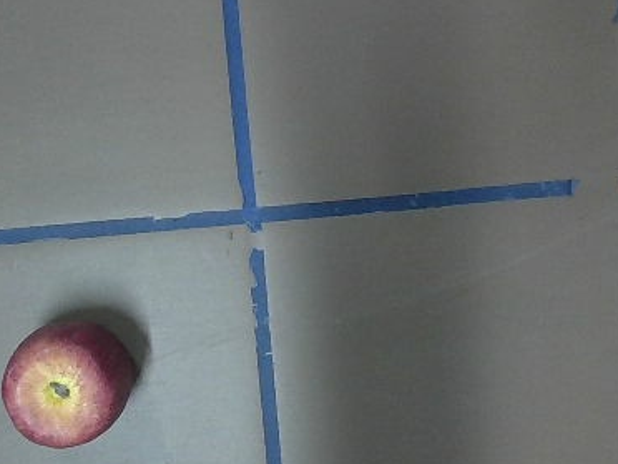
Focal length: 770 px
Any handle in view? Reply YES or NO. NO
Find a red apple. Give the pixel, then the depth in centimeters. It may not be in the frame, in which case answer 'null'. <67, 383>, 43.9 centimetres
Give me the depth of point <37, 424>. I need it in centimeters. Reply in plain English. Relative to the camera, point <37, 424> sits at a depth of 43.7 centimetres.
